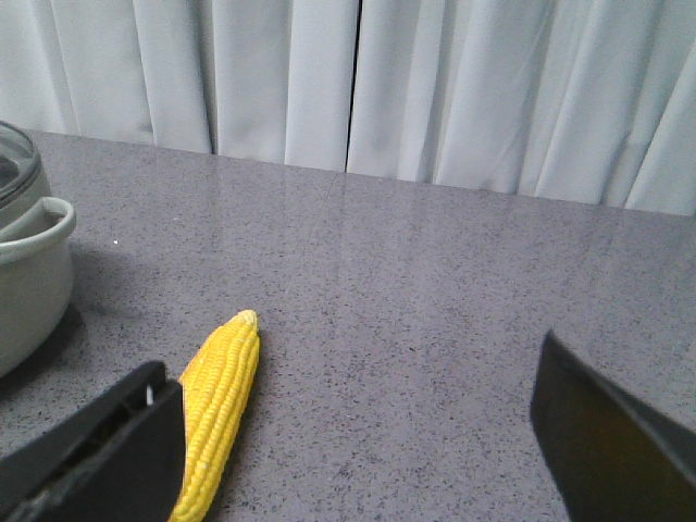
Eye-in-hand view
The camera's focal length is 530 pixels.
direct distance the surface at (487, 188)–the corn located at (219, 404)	53.7 cm
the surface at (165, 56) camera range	72.0 cm
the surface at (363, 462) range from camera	35.8 cm
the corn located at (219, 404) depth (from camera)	33.5 cm
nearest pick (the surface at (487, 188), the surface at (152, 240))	The surface at (152, 240)
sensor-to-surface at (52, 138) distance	78.4 cm
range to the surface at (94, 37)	72.4 cm
